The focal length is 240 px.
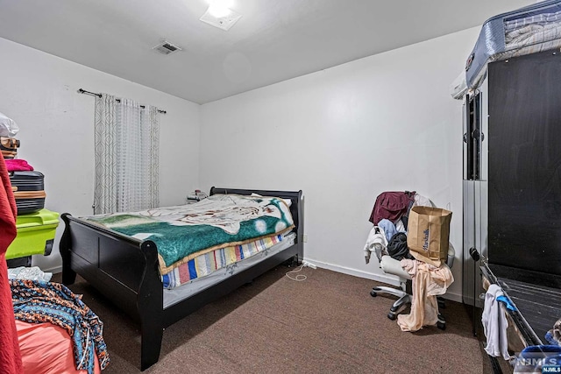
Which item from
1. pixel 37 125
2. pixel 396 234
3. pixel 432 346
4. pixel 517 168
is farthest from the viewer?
pixel 37 125

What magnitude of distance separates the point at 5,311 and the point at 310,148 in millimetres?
3089

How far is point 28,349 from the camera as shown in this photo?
99 centimetres

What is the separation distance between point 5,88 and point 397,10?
3970mm

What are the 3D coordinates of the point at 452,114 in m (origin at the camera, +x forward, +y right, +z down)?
(2.40, 1.71, -0.72)

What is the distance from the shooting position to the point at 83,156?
3141 mm

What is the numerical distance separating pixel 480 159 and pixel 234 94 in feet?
11.5

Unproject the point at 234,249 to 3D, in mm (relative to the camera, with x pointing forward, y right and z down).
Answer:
(2217, -422, 571)

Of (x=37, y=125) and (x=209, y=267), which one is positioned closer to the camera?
(x=209, y=267)

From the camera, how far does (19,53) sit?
2.63 m

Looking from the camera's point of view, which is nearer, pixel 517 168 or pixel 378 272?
pixel 517 168

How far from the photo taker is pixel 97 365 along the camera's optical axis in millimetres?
1255

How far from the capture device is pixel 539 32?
128cm

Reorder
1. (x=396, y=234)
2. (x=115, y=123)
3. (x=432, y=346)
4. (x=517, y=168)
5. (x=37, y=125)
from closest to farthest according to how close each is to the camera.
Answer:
(x=517, y=168) → (x=432, y=346) → (x=396, y=234) → (x=37, y=125) → (x=115, y=123)

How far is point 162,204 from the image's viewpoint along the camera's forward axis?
408cm

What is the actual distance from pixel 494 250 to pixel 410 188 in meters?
1.28

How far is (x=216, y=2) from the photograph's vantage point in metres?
1.94

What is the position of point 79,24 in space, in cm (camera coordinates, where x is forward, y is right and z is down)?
(227, -188, -153)

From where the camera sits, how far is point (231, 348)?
1724 mm

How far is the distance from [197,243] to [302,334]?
3.54 ft

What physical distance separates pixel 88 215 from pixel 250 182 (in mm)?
2220

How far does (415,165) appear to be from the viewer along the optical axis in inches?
103

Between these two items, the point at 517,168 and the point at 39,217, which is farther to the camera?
the point at 39,217
